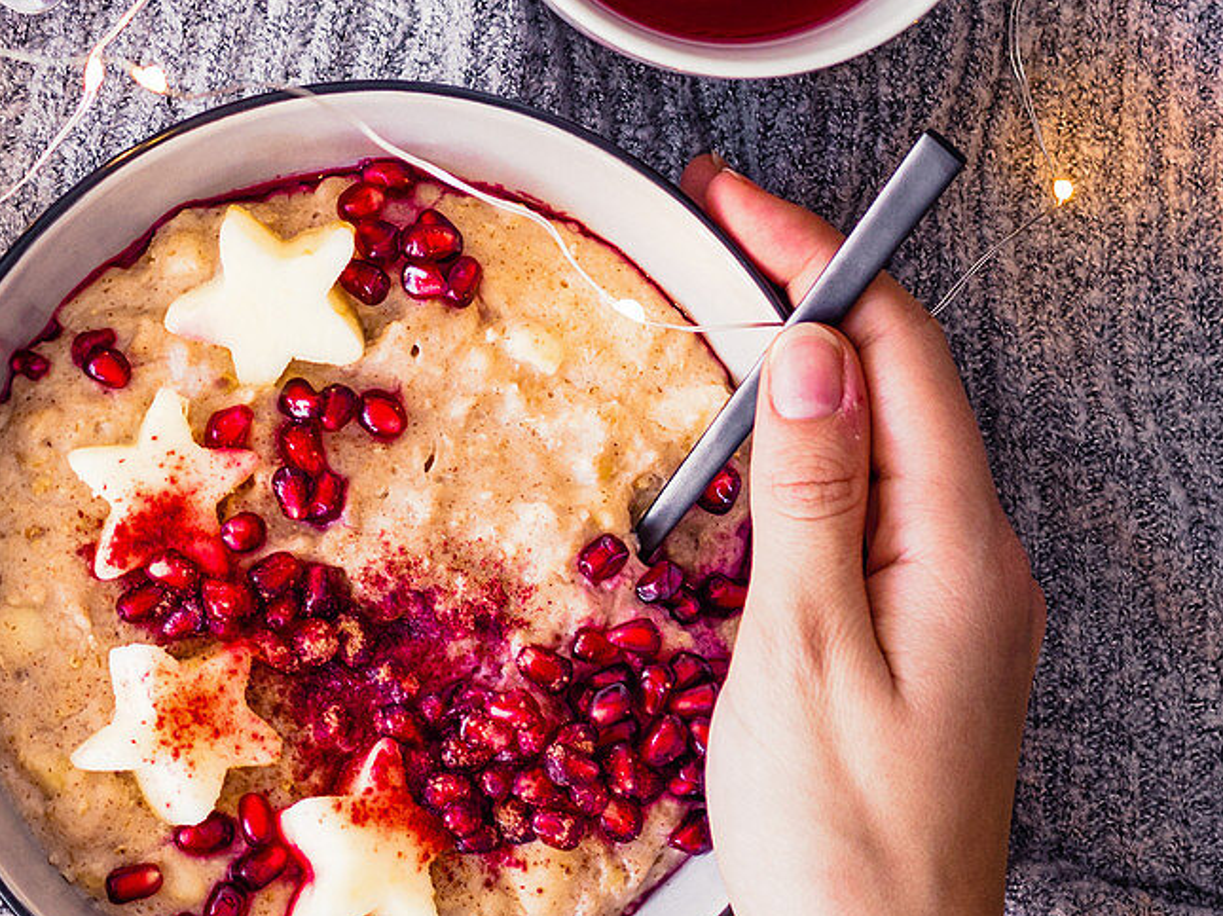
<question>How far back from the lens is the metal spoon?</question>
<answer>It's 46.3cm away.</answer>
